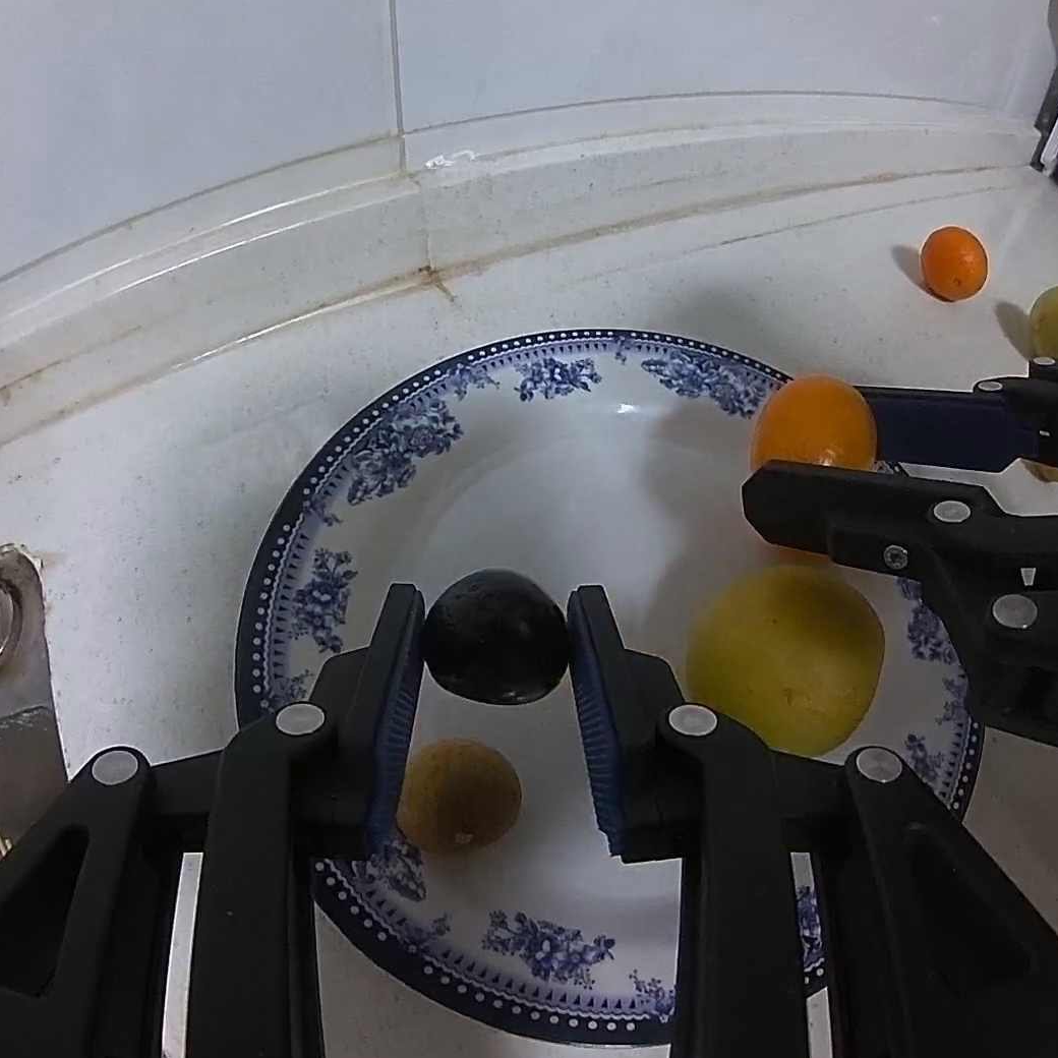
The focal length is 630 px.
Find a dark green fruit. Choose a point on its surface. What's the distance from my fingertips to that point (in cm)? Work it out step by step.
Where the fingertips would meet: at (494, 607), depth ≈ 13.1 cm
Dark green fruit: at (493, 637), depth ≈ 10.4 cm
Forward = object depth - fingertip depth = 10.4 - 13.1 = -2.7 cm
Right of the fingertips ≈ 0.0 cm
Down from the fingertips ≈ -0.2 cm
Straight-line distance = sqrt(forward^2 + right^2 + down^2) = sqrt((-2.7)^2 + 0.0^2 + (-0.2)^2) = 2.7 cm
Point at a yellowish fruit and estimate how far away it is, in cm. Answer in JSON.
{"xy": [787, 646], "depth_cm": 11.9}
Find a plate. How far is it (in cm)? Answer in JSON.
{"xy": [567, 458], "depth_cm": 19.7}
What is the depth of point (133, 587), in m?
0.172
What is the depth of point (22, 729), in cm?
14.9
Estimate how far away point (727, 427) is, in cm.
20.3
